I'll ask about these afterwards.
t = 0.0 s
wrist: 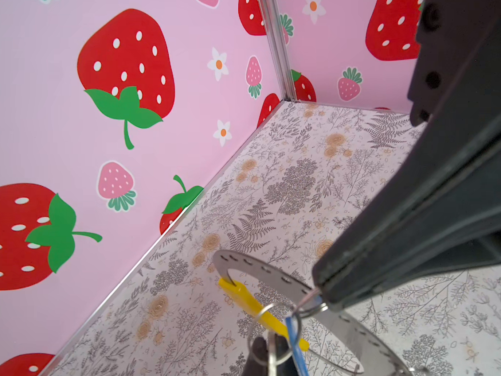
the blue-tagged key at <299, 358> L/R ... right
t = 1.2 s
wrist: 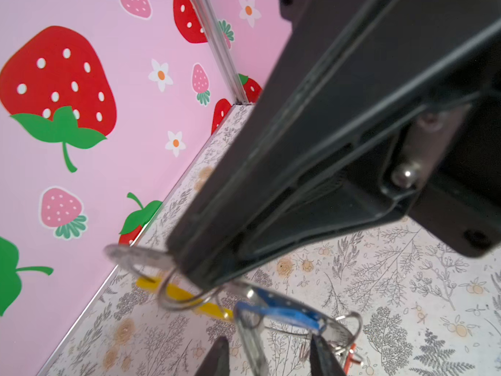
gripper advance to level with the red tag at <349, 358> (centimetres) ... 12.8
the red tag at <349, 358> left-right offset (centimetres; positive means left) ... -9.9
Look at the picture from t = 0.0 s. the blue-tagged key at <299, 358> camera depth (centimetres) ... 8.2
